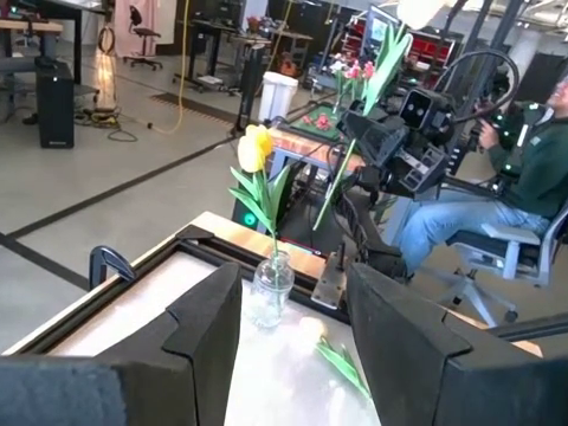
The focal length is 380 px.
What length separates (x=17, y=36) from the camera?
122.38 inches

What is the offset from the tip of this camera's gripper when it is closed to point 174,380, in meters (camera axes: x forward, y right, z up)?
(-0.062, -0.018, -0.001)

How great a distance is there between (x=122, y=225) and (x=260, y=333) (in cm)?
194.6

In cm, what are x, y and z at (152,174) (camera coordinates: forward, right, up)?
(303.6, -106.5, 30.9)

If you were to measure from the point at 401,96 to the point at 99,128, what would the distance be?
3761 mm

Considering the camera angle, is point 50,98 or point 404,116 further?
point 50,98

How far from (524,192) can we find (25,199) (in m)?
2.743

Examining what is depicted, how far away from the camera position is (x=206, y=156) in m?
3.659

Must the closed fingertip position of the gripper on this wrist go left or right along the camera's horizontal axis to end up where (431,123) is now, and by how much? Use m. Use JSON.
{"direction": "right", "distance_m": 0.183}

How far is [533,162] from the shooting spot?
1705 millimetres

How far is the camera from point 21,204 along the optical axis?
7.313 feet

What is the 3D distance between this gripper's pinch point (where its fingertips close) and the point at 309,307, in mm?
619

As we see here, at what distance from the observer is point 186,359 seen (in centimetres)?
5.6

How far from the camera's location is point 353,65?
1.983 metres

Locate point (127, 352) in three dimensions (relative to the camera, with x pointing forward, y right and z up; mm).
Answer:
(57, -24, -21)

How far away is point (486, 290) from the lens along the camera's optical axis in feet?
8.329

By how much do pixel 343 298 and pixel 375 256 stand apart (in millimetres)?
135

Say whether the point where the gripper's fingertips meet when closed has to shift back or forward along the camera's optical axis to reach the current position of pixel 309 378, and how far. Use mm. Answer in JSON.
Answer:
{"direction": "forward", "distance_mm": 459}

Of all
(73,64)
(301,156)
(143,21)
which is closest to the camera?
(301,156)

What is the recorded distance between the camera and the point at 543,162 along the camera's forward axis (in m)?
1.685

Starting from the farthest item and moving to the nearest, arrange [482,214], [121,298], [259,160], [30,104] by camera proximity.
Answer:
[30,104] → [482,214] → [121,298] → [259,160]

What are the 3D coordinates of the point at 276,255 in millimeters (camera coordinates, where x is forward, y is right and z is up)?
(620, -13, -68)

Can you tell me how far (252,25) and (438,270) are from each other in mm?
4512

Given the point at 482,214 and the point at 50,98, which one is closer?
the point at 482,214

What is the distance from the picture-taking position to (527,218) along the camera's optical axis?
1.918 meters

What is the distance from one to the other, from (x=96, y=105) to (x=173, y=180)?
1.727 meters

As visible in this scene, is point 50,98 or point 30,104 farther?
point 30,104
